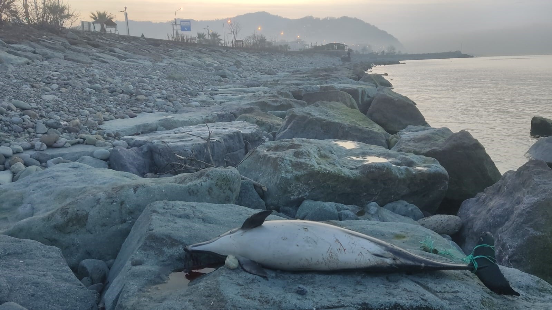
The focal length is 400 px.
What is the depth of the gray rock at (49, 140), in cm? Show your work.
Edge pixels: (40, 139), (58, 139)
Physical size ≈ 29.3 cm
Size in the image = 58 - 40 = 18 px
Depth = focal length · physical size / size in the image = 400 · 29.3 / 18 = 651.1 cm
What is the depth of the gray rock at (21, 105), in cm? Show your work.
Edge pixels: (11, 102), (31, 108)
Physical size ≈ 38.8 cm
Size in the image = √((31 - 11)² + (108 - 102)²) = 21 px
Depth = focal length · physical size / size in the image = 400 · 38.8 / 21 = 739.0 cm
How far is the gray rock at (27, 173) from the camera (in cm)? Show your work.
Edge pixels: (13, 178), (40, 167)
Physical size ≈ 37.9 cm
Size in the image = √((40 - 13)² + (178 - 167)²) = 29 px
Depth = focal length · physical size / size in the image = 400 · 37.9 / 29 = 522.8 cm
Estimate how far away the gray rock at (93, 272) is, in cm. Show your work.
Edge pixels: (76, 271), (108, 271)
Physical size ≈ 25.1 cm
Size in the image = 108 - 76 = 32 px
Depth = focal length · physical size / size in the image = 400 · 25.1 / 32 = 313.8 cm
